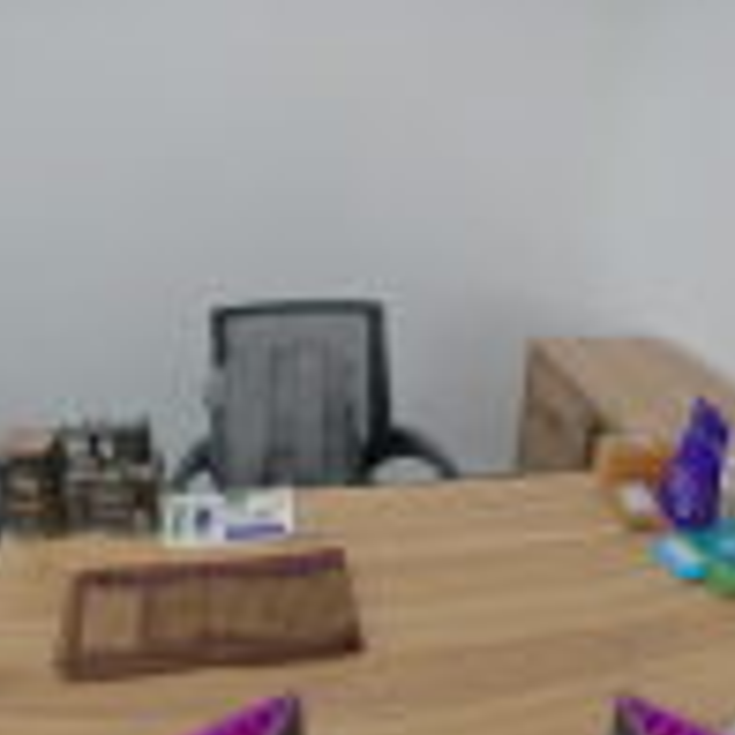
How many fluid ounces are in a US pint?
There are 16 US fluid ounces in a US pint.
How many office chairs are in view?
There is one office chair in view.
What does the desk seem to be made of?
It seems to be made of light wood or a wood-look laminate.
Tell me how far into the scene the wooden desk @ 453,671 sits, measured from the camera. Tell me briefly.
Estimated at 2.2 feet.
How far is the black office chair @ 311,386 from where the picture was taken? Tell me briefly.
About 4.6 feet.
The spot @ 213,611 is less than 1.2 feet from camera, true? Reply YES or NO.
NO
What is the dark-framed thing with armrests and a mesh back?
An office chair
